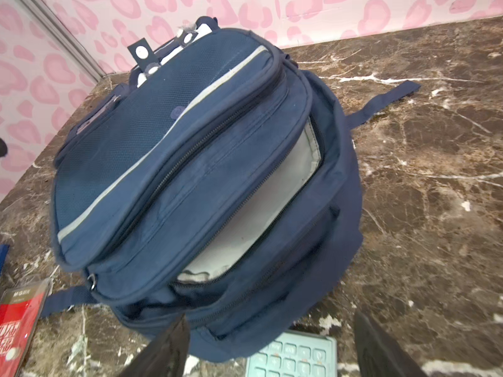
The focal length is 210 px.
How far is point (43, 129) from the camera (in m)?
0.57
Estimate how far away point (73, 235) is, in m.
0.17
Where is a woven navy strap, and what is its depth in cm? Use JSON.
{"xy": [381, 100], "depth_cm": 32.5}
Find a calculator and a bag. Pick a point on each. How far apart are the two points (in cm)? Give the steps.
Calculator: at (299, 355), depth ≈ 19.1 cm
Bag: at (207, 194), depth ≈ 14.7 cm
Gap in the image plane ≈ 15.4 cm
Depth gap = 19.1 - 14.7 = 4.4 cm
Total distance = √(gap in the image plane² + depth gap²) = √(15.4² + 4.4²) = 16.0 cm
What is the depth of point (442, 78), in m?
0.32
